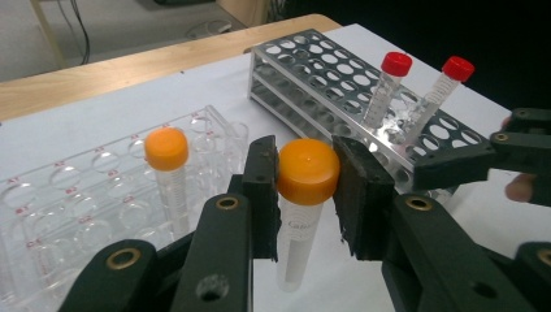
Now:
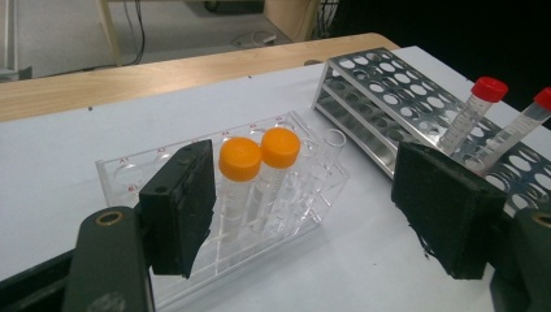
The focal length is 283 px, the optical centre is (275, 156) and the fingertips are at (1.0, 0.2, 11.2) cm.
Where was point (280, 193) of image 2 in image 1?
[190, 193]
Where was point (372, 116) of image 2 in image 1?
[304, 100]
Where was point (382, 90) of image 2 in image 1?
[308, 73]
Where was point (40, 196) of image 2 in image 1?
out of view
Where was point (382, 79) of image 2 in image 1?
[308, 62]
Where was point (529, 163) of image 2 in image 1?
[447, 130]
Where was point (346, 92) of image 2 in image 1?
[278, 79]
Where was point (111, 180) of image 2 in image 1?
out of view
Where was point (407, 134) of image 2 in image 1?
[335, 115]
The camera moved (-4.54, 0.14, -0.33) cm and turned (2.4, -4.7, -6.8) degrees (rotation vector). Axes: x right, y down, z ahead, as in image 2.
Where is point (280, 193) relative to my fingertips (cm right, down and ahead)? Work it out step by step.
Same point in image 1: (190, 193)
Lens distortion: small
Corrected for the turn = (190, 193) rotated by (-2.4, 4.7, 6.8) degrees = (210, 195)
Disparity in x = 210 − 280 = -70 px
Pixels from centre = 210 − 275 = -65 px
Depth = (focal length × move right − pixels from centre × move ahead) / disparity = (283 × (-4.54) − (-65) × (-0.33)) / (-70) = (-1284.82 − 21.45) / (-70) = -1306.27 / (-70) = 18.7 cm
Right of the camera = (x − centre x) × depth / focal length = (280 − 275) × 18.7 / 283 = 0.3 cm
Down from the camera = (y − centre y) × depth / focal length = (193 − 156) × 18.7 / 283 = 2.4 cm
Offset = (right, down, depth) − fingertips = (0.3, 2.4, 18.7) − (1.0, 0.2, 11.2) = (-0.7, 2.2, 7.5) cm
Would closing now pinch that exact spot? no
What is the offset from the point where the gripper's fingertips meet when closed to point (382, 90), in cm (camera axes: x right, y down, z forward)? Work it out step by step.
Same point in image 1: (308, 73)
Lens distortion: small
Corrected for the turn = (308, 73) rotated by (-2.4, 4.7, 6.8) degrees = (340, 90)
Disparity in x = 340 − 382 = -42 px
Pixels from centre = 340 − 275 = 65 px
Depth = (focal length × move right − pixels from centre × move ahead) / disparity = (283 × (-4.54) − 65 × (-0.33)) / (-42) = (-1284.82 − (-21.45)) / (-42) = -1263.37 / (-42) = 30.1 cm
Right of the camera = (x − centre x) × depth / focal length = (382 − 275) × 30.1 / 283 = 11.4 cm
Down from the camera = (y − centre y) × depth / focal length = (90 − 156) × 30.1 / 283 = -7.0 cm
Offset = (right, down, depth) − fingertips = (11.4, -7.0, 30.1) − (1.0, 0.2, 11.2) = (10.4, -7.2, 18.9) cm
Would closing now pinch that exact spot? no
